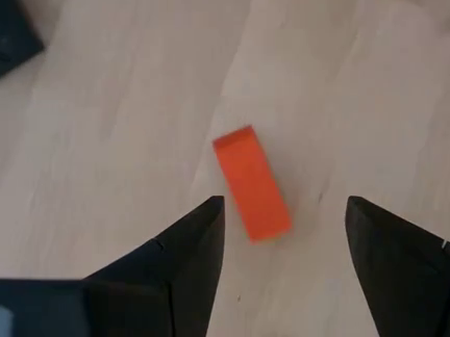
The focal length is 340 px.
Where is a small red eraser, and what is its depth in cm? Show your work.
Location: (252, 183)
Endpoints: (230, 132), (274, 237)
Apparent size = √((274 - 230)² + (237 - 132)²) = 114 px
Actual size ≈ 5.1 cm
Depth = focal length · actual size / apparent size = 340 · 5.1 / 114 = 15.2 cm
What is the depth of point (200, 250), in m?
0.076
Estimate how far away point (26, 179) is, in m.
0.165
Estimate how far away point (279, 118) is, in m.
0.155
